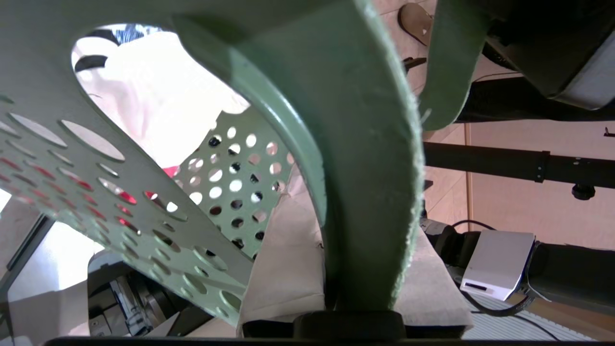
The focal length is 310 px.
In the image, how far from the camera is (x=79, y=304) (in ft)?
1.423
